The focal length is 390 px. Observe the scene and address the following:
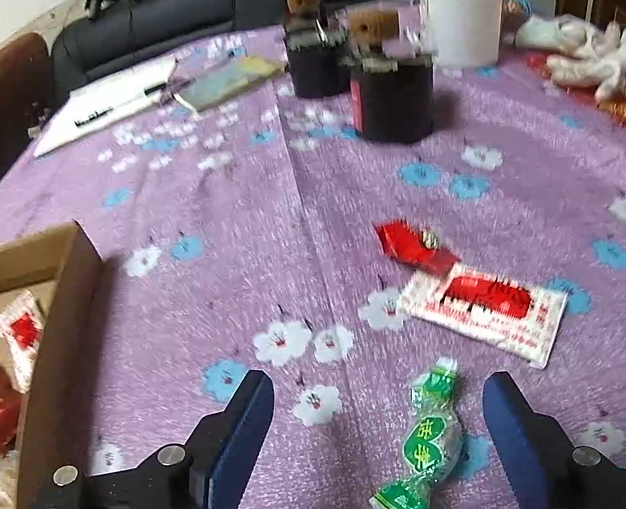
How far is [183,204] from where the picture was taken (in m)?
0.255

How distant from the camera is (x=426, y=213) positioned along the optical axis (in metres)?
0.212

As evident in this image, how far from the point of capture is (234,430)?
0.289ft

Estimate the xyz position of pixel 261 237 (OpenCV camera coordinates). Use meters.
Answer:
(-0.029, -0.010, 0.221)

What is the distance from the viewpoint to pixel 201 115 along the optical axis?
1.191 ft

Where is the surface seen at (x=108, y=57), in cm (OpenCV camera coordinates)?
(-79.5, -72.7, 118.8)

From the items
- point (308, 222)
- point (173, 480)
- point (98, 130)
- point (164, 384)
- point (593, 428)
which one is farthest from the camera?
point (98, 130)

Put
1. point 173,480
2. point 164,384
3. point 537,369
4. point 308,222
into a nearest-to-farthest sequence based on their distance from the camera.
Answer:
point 173,480, point 537,369, point 164,384, point 308,222

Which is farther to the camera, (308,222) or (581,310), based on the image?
(308,222)

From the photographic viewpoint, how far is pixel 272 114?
325 mm

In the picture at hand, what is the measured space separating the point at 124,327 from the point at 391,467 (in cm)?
15.5

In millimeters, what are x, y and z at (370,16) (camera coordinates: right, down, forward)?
(31, -156, 220)

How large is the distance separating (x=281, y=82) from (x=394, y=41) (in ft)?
0.573

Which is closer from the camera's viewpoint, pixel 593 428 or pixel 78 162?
pixel 593 428

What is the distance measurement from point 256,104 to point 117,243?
187mm

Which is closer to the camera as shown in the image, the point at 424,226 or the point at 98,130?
the point at 424,226

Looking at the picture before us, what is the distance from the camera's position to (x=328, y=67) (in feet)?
1.022

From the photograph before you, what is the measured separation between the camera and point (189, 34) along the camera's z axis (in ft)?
3.870

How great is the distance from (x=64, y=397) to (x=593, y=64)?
48.2 cm

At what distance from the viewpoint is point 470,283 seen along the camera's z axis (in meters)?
0.167

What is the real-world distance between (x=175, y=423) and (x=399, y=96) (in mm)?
225

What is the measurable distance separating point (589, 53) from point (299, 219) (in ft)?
1.226

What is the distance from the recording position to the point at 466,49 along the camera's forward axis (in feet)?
1.079
